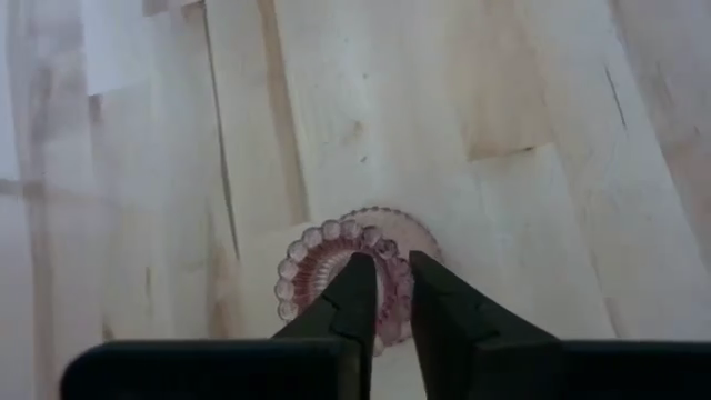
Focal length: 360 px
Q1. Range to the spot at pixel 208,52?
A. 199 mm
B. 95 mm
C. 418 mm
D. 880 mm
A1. A. 199 mm

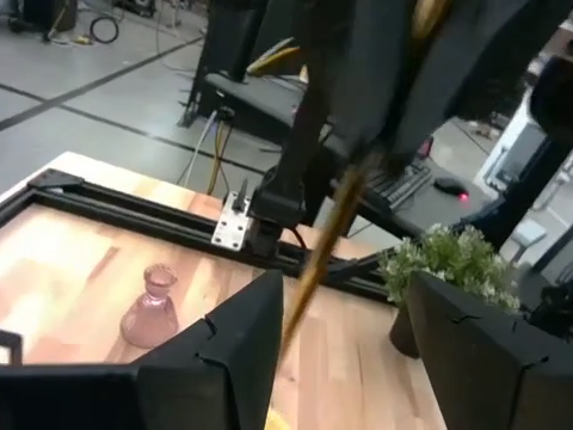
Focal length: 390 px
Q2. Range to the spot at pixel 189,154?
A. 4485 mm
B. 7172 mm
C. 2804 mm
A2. C. 2804 mm

